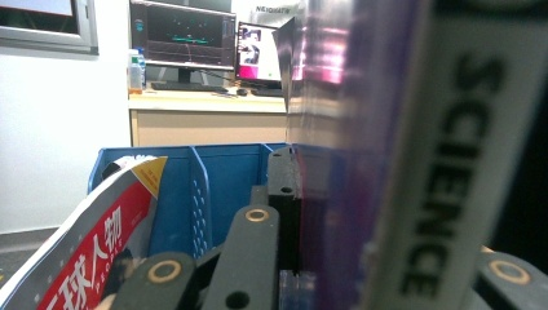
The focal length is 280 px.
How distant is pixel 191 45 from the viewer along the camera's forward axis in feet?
5.627

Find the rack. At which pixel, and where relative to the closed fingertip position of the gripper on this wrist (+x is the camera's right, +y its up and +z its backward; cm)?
[226, 175], offset (-6.5, -1.7, -21.1)

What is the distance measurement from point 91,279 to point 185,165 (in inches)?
5.77

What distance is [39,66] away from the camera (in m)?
1.136

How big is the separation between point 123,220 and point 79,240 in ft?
0.232

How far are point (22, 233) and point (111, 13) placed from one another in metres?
1.092

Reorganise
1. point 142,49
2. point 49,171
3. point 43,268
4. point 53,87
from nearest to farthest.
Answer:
point 43,268, point 53,87, point 49,171, point 142,49

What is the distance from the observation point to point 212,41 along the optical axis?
1747 millimetres

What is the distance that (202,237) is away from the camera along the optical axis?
10.31 inches

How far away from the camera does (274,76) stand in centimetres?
190.6

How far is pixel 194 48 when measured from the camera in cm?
172.6

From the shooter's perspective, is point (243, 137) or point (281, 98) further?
point (281, 98)

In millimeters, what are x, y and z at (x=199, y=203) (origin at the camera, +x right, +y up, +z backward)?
(-71, -47, -268)

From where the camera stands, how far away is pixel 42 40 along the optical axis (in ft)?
3.648

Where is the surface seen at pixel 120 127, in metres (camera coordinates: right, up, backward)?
(-0.733, 0.130, -1.333)

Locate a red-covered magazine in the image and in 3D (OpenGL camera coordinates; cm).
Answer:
(97, 246), at (-11.2, -5.9, -17.7)

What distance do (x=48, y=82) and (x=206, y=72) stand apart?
0.891m

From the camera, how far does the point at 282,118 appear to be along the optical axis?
163.8 centimetres

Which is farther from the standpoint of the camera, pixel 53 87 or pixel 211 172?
pixel 53 87
